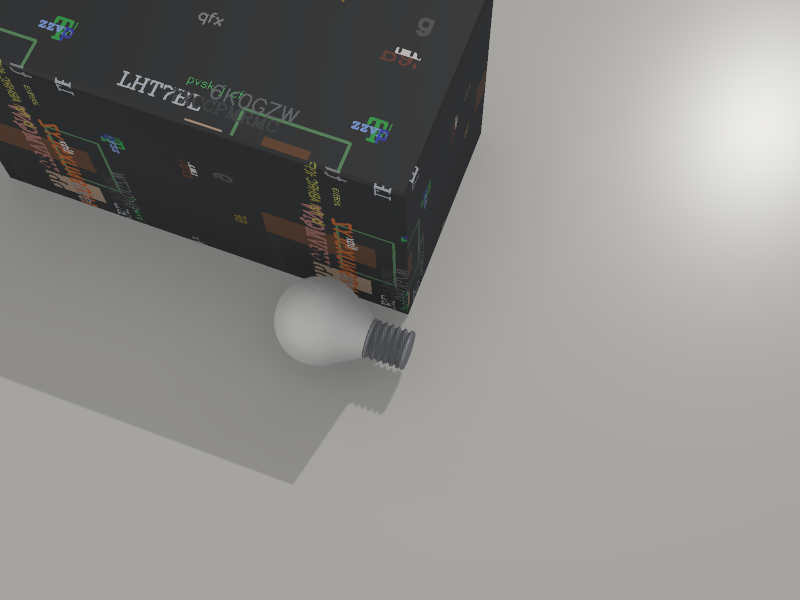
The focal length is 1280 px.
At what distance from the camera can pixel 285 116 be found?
316 millimetres

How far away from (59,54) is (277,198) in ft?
0.215

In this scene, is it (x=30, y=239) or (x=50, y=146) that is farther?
(x=30, y=239)

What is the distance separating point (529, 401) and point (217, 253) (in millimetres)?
104

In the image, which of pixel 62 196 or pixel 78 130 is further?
pixel 62 196

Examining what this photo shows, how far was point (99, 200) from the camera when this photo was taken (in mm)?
386

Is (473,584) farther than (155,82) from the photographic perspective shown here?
Yes

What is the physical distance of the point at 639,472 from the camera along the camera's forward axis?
360mm

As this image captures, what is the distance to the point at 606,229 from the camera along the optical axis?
38.9 cm

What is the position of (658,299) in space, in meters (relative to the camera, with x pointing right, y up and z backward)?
(0.077, 0.000, -0.380)

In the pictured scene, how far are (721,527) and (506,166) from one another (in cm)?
12.6

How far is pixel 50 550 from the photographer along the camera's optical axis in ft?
1.160

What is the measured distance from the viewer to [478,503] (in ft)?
1.172

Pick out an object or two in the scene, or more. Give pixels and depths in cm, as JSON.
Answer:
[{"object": "bulb", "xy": [335, 326], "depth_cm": 35.3}]

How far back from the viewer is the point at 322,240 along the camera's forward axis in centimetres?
35.1

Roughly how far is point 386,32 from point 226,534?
143mm

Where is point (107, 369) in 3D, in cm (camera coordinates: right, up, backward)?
(-8.5, -2.0, -37.3)

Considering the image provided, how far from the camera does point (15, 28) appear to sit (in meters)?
0.326
